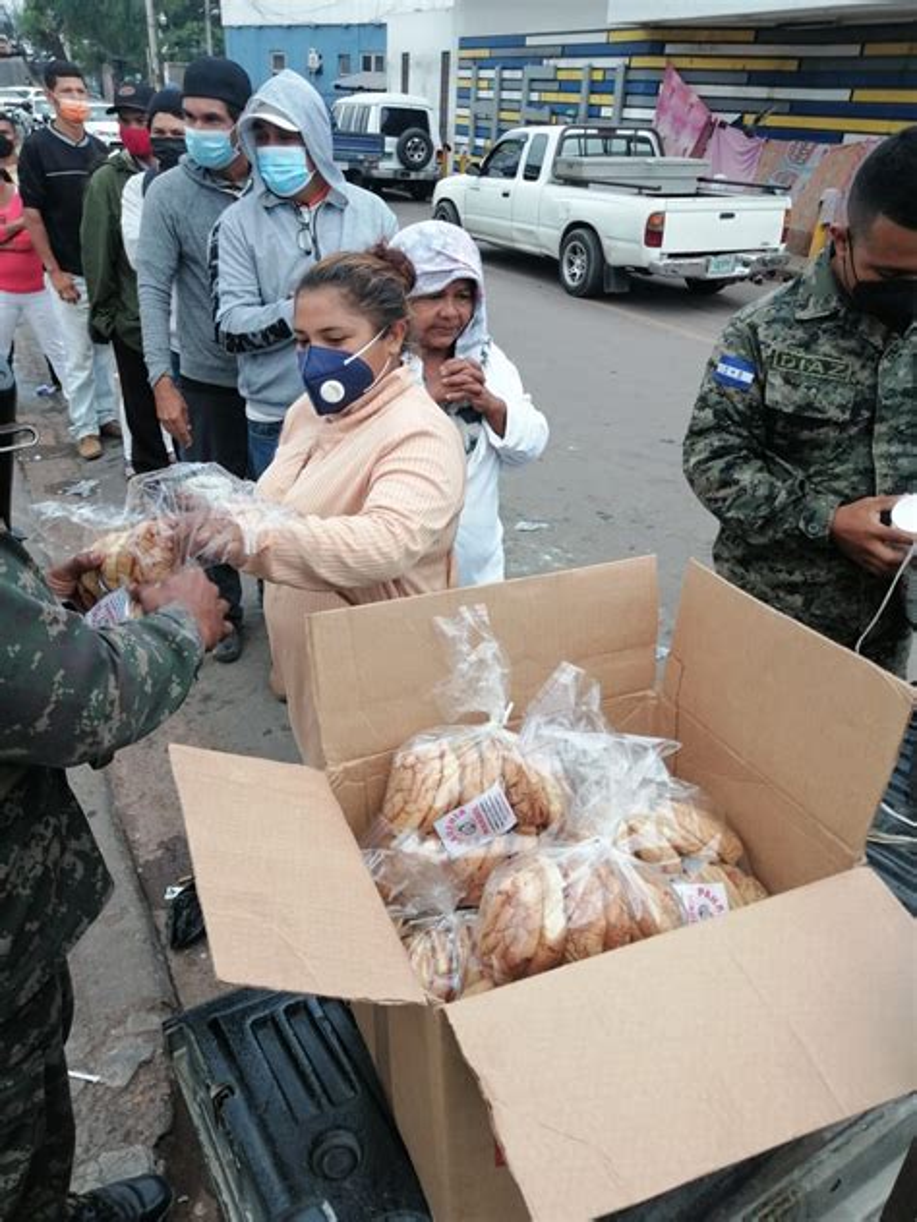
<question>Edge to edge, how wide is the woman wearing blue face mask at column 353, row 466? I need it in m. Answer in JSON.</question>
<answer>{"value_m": 0.37}</answer>
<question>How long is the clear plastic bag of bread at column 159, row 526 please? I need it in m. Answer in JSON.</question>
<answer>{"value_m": 0.45}</answer>
